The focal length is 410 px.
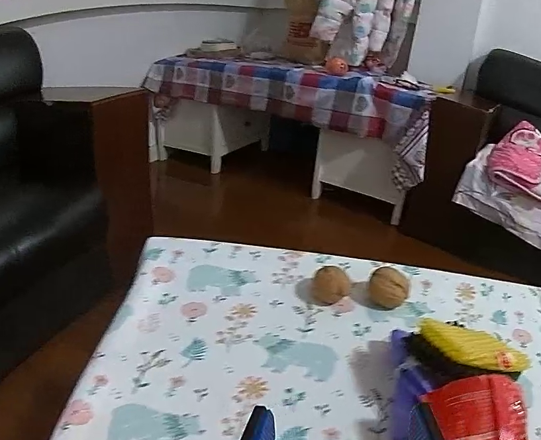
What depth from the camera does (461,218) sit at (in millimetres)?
1313

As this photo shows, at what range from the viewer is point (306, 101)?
1518 millimetres

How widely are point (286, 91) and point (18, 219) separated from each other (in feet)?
3.520

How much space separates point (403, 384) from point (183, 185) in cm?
167.3

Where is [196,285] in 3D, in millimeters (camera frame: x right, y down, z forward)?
(-70, 59, 378)

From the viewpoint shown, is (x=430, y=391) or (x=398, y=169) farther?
(x=398, y=169)

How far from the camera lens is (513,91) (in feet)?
4.875

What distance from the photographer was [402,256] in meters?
1.366

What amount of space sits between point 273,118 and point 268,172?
0.391 metres

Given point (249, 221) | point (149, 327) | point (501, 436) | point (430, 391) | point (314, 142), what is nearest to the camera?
point (501, 436)

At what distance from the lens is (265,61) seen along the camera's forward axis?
174.3 centimetres

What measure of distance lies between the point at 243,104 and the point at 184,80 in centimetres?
34.3

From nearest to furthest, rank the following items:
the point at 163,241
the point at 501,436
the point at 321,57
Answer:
the point at 501,436, the point at 163,241, the point at 321,57

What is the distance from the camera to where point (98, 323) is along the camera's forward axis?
0.999 meters

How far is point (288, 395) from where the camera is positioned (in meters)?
0.269

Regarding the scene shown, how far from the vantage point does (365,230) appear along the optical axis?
1512mm

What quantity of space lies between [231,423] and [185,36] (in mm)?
2072

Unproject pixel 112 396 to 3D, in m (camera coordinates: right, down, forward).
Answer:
(-0.118, 0.118, 0.258)

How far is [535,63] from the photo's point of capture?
146.9 cm

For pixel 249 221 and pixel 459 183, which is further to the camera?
pixel 249 221

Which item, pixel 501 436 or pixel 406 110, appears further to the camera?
pixel 406 110

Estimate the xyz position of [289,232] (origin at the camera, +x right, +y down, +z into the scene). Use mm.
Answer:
(67, 47, 1484)

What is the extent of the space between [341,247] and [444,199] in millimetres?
402
